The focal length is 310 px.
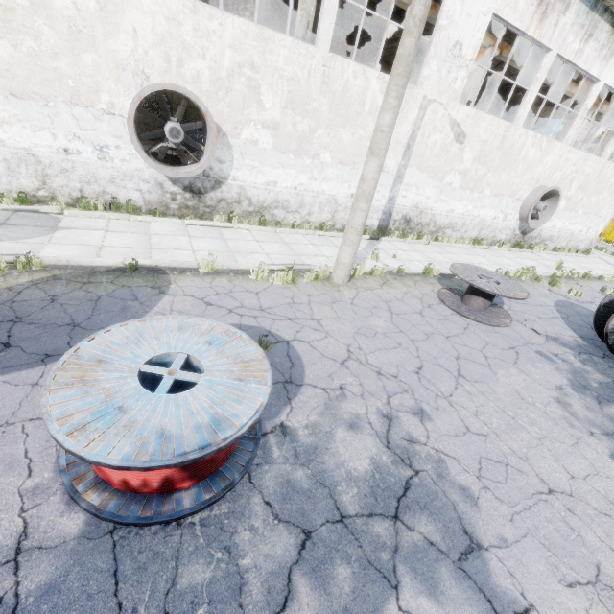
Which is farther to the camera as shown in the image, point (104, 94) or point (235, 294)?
point (104, 94)

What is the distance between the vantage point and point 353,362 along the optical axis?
5.42 metres

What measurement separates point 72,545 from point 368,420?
336cm

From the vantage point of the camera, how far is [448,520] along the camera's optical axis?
11.1 feet

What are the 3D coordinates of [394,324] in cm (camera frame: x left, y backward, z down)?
(-198, -692, 40)

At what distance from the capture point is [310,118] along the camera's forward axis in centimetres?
996

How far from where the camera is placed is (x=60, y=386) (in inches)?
108

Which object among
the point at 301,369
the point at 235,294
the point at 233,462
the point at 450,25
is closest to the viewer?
the point at 233,462

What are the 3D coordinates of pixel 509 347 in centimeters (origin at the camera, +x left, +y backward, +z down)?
(-473, -716, 95)

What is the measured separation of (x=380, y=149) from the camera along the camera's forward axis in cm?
660

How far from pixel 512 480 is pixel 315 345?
3.37 metres

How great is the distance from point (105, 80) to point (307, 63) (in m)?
5.49

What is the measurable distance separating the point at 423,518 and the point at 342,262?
573 centimetres

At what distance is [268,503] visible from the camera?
312 cm

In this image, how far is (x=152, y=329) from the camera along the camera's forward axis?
367 centimetres

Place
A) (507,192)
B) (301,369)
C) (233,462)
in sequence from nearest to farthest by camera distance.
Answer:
(233,462) < (301,369) < (507,192)

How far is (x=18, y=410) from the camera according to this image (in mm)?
3395

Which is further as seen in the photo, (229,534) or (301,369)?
(301,369)

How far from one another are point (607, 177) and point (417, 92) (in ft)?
51.1

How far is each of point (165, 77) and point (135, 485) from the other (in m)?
9.51

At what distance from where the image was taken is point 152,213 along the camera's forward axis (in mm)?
9305

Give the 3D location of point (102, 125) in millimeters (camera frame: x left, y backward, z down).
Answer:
(5374, -8055, -4770)

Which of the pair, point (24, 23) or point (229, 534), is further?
point (24, 23)
